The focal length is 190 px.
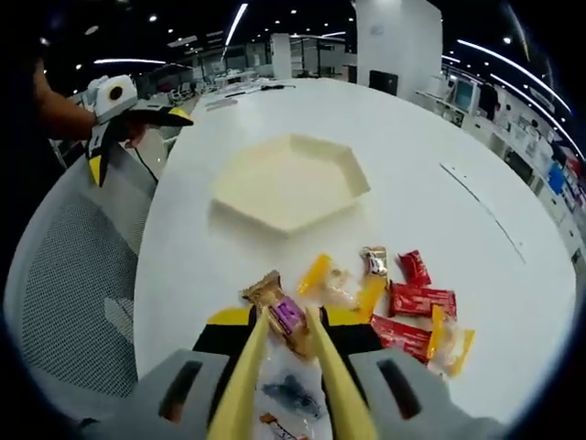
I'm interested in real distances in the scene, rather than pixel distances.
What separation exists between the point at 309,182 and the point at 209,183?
0.163 m

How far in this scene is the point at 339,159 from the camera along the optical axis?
294 mm

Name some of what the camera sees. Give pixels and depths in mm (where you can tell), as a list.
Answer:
- cream hexagonal tray (289, 181): 275 mm
- grey mesh chair (64, 275)

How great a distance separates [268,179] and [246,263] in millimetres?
139

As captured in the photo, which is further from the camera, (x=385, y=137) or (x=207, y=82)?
(x=207, y=82)

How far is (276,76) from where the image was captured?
4.667 m

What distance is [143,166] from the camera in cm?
31.0

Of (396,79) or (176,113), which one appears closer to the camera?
(176,113)

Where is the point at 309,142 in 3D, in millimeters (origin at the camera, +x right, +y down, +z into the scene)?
(35, -137, 311)

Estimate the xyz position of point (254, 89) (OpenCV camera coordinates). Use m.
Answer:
(-0.221, -0.825, 0.977)

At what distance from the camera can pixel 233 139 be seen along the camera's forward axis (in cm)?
41.1

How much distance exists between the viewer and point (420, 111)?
674mm

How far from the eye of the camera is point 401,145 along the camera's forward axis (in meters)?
0.369

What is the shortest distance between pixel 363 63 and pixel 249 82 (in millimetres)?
2347

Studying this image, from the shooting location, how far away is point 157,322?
0.145m

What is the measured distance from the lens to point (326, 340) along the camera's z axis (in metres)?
0.069

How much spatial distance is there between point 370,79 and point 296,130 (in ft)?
8.703
